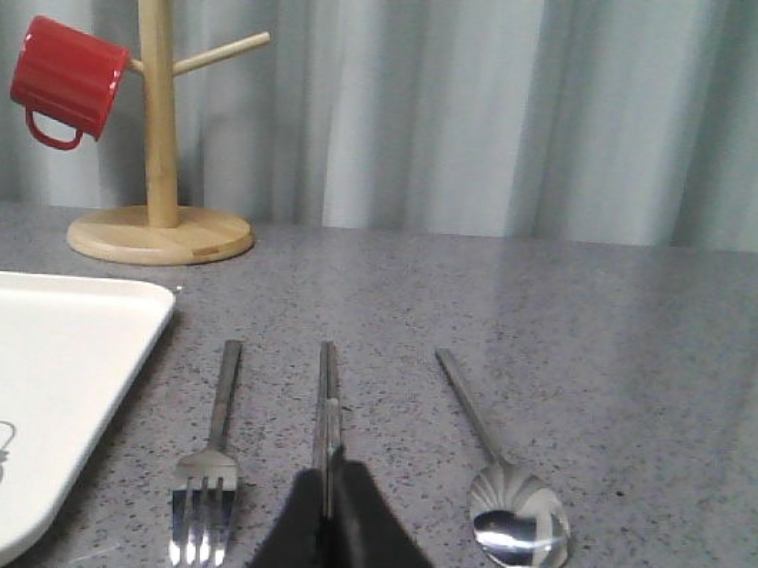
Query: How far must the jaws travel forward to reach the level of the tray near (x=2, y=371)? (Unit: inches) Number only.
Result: 8.8
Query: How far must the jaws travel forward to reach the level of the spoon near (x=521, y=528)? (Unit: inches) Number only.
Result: 4.6
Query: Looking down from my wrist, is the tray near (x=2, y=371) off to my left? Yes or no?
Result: Yes
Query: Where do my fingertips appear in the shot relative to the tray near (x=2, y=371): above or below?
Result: Below
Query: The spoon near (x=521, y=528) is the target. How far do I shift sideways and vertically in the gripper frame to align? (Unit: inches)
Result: right by 2.7; down by 3.5
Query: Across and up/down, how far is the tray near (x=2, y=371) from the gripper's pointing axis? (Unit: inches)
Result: left by 6.4; down by 2.9
